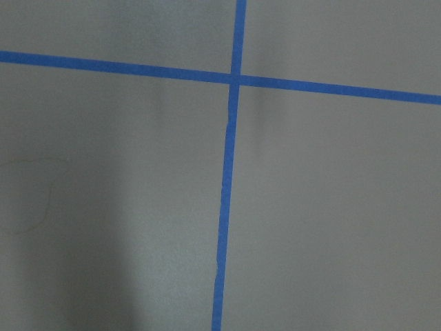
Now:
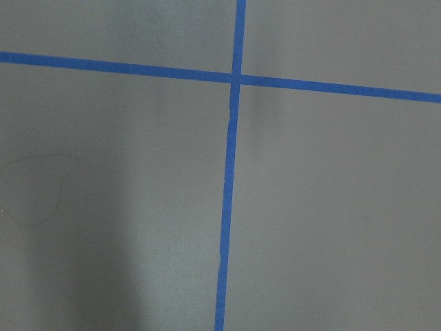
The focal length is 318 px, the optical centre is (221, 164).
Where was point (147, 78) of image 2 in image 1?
[141, 78]
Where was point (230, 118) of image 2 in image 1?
[228, 121]
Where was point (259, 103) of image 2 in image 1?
[259, 105]
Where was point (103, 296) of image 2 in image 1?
[95, 305]
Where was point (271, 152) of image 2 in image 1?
[271, 157]
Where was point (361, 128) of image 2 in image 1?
[365, 132]
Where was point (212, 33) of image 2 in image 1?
[210, 30]
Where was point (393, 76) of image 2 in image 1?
[400, 77]
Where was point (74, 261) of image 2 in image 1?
[65, 270]
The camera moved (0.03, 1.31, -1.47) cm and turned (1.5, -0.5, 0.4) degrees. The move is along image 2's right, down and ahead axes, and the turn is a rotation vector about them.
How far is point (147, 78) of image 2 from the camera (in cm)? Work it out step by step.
In image 1: (141, 78)
Lens distortion: small
Corrected for the turn = (141, 78) rotated by (-1.5, 0.5, -0.4) degrees = (144, 88)
Disparity in y = 88 - 78 = 10 px
Pixels from centre = 88 - 164 = -76 px
Depth = (focal length * move down - pixels from centre * move ahead) / disparity = (318 * 1.31 - (-76) * (-1.47)) / 10 = (416.58 - 111.72) / 10 = 304.86 / 10 = 30.5 cm
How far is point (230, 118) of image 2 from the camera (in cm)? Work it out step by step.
In image 1: (228, 121)
Lens distortion: small
Corrected for the turn = (228, 121) rotated by (-1.5, 0.5, -0.4) degrees = (230, 129)
Disparity in y = 129 - 118 = 11 px
Pixels from centre = 129 - 164 = -35 px
Depth = (focal length * move down - pixels from centre * move ahead) / disparity = (318 * 1.31 - (-35) * (-1.47)) / 11 = (416.58 - 51.45) / 11 = 365.13 / 11 = 33.2 cm
